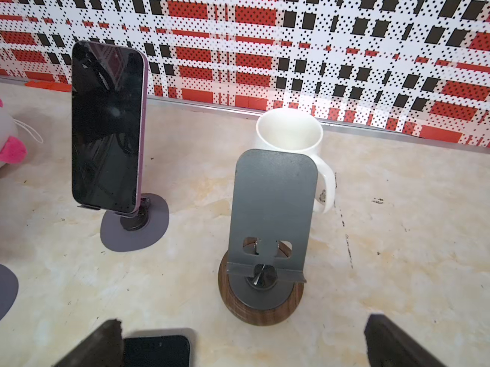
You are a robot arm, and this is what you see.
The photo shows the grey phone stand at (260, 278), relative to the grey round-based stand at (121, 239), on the right.
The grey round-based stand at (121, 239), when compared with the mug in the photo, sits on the left.
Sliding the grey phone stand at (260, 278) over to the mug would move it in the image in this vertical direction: up.
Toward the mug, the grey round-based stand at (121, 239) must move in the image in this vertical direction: up.
